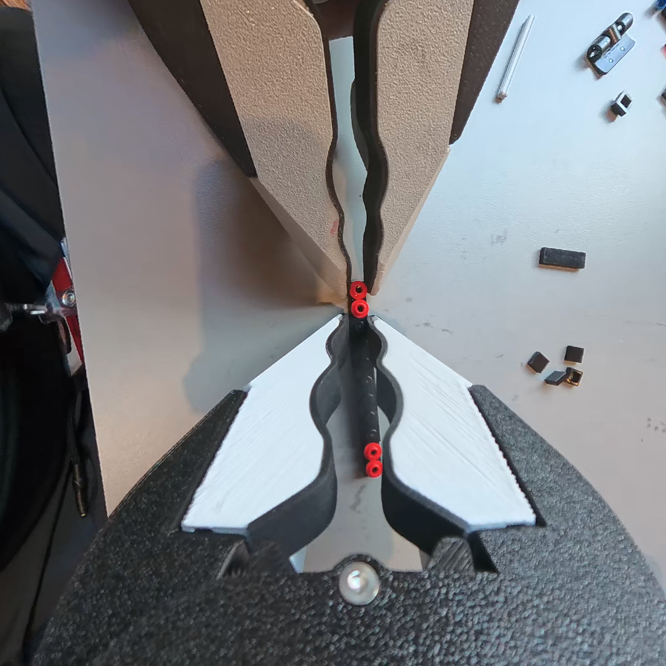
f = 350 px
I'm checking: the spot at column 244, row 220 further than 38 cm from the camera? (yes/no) No
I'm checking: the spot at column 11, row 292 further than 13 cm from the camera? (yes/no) Yes
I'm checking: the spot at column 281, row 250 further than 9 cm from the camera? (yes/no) Yes
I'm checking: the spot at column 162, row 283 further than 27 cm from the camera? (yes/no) No
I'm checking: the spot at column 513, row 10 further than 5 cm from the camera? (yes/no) Yes
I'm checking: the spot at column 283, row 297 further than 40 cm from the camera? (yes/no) No
